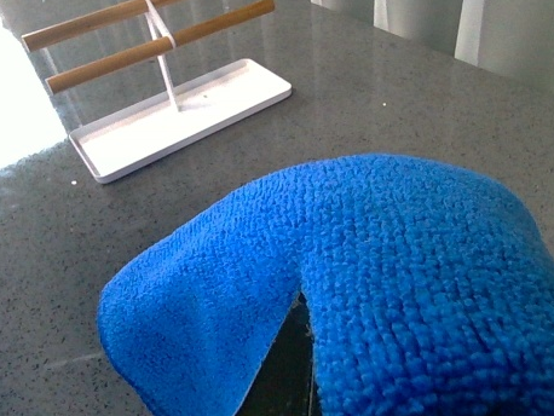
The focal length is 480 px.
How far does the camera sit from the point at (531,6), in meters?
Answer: 0.513 meters
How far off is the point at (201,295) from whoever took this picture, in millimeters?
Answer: 125 millimeters
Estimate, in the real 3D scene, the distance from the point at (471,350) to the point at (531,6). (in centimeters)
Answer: 56.9 centimeters
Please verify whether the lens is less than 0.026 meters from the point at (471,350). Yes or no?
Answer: no
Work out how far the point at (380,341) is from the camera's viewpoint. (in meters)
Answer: 0.066 meters
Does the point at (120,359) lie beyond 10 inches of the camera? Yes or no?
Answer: no
